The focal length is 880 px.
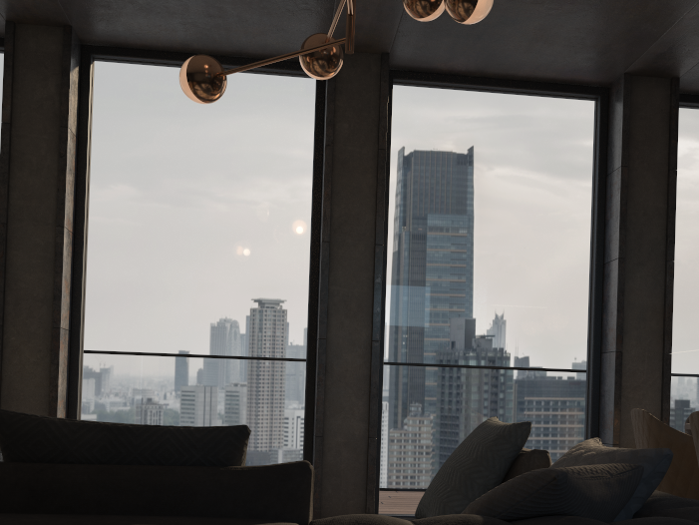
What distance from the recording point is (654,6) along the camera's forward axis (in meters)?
4.93

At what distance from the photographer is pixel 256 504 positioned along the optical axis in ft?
5.78

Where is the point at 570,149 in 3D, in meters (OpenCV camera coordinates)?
(1.50, -0.76, 6.06)

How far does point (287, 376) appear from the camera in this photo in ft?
18.6

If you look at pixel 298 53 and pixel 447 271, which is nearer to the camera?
pixel 298 53

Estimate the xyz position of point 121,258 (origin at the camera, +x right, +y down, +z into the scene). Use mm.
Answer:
(-1442, -19, 5712)

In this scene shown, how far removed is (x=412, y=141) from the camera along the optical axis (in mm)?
5981

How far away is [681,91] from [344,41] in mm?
3670

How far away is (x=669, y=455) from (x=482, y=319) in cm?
370

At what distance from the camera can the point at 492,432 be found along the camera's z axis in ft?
9.82

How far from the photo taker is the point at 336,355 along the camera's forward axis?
5.46 m

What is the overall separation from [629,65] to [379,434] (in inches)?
112

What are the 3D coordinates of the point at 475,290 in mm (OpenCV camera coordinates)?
(836, 189, 5864)

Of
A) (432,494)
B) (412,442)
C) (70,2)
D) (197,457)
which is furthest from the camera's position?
(412,442)

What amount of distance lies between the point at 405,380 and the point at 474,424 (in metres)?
0.55

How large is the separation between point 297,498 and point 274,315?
3.97 m

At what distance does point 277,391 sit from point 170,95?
2.01m

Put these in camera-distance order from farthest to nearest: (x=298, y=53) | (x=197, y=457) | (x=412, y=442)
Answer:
(x=412, y=442) → (x=298, y=53) → (x=197, y=457)

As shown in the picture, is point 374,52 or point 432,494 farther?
point 374,52

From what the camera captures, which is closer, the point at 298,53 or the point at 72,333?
the point at 298,53

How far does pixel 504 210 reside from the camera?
596 centimetres

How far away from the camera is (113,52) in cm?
586

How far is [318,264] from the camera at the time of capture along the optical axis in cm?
576
